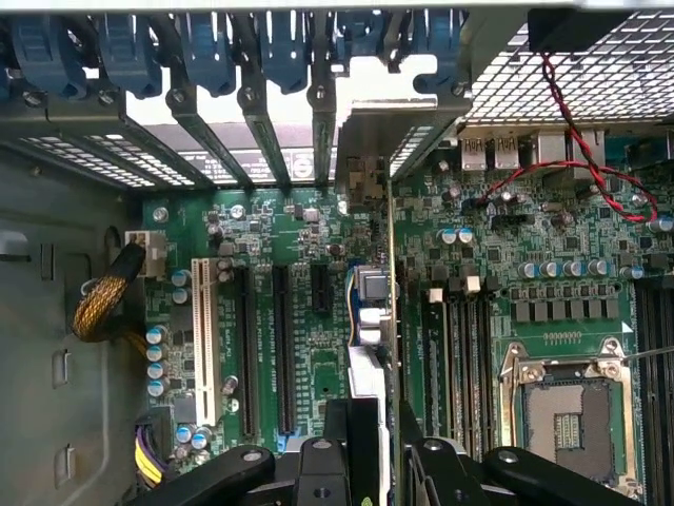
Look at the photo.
point (549, 155) depth	20.7 cm.
sensor-to-point (130, 227) distance	22.4 cm.
point (152, 225) z distance from camera	22.6 cm.
camera depth of point (306, 225)	22.9 cm.
point-to-point distance point (152, 225)–point (130, 227)	1.2 cm.
larger camera distance point (322, 228) or point (502, 488)	Point (322, 228).
point (322, 190) depth value	23.0 cm.
